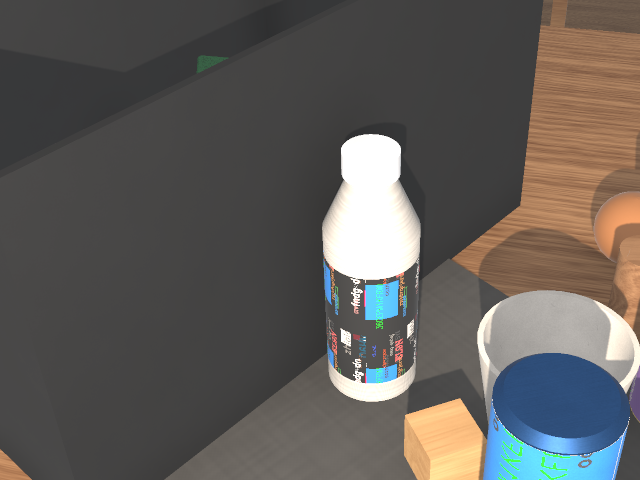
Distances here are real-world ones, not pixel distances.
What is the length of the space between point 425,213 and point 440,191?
0.68 inches

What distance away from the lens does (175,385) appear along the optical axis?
492 mm

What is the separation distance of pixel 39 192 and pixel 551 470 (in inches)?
8.83

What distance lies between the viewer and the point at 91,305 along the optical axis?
16.71 inches

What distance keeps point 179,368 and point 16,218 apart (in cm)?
14.3

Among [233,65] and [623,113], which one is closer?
[233,65]

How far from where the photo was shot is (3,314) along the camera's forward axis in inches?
16.43

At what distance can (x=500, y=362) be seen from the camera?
20.51 inches

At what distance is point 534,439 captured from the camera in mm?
364

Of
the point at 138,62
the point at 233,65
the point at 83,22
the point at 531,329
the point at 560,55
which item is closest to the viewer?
the point at 233,65

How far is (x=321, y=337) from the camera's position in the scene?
0.577 meters

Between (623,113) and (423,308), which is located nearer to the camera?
(423,308)

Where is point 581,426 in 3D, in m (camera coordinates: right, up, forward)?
(0.099, -0.070, 0.365)

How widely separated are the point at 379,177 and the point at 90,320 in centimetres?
15.4

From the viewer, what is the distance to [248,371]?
1.755ft

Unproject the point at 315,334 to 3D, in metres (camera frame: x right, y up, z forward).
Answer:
(-0.003, -0.056, 0.571)

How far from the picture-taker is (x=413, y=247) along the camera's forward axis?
0.501 m
